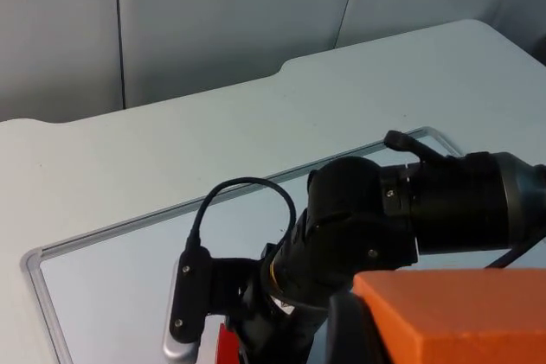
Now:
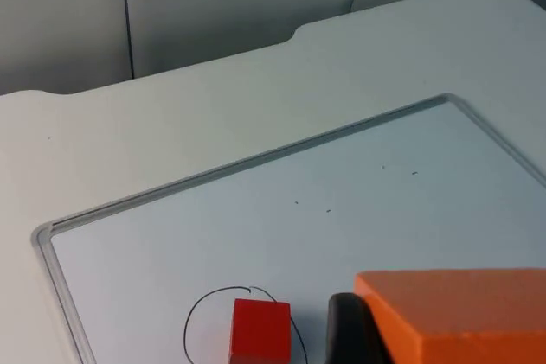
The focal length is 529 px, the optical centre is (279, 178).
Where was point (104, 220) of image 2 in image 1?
[92, 247]
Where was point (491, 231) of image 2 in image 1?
[467, 258]
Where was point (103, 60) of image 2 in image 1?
[94, 91]
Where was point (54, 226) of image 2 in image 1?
[43, 251]
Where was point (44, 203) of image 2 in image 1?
[34, 230]
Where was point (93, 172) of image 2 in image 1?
[83, 200]
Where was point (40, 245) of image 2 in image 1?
[29, 271]
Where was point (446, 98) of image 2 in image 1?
[426, 131]
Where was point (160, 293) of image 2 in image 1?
[145, 318]
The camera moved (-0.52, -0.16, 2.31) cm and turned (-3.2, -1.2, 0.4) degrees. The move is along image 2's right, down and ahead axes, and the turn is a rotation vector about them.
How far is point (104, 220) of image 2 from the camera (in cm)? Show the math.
Match in image 1: (92, 247)
Lens distortion: small
Corrected for the turn = (92, 247) rotated by (3.2, 1.2, -0.4) degrees = (106, 218)
Shift in x = 106 - 104 = 2 px, too small to triangulate
Depth ≈ 56.0 cm
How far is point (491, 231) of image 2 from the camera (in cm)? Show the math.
Match in image 1: (467, 258)
Lens distortion: small
Corrected for the turn = (467, 258) rotated by (3.2, 1.2, -0.4) degrees = (479, 227)
Shift in x = 479 - 491 = -12 px
Pixels from centre = 479 - 279 = 200 px
Depth = (focal length * move right - pixels from centre * move ahead) / shift = (529 * (-0.52) - 200 * 2.31) / (-12) = (-275.08 - 462) / (-12) = -737.08 / (-12) = 61.4 cm
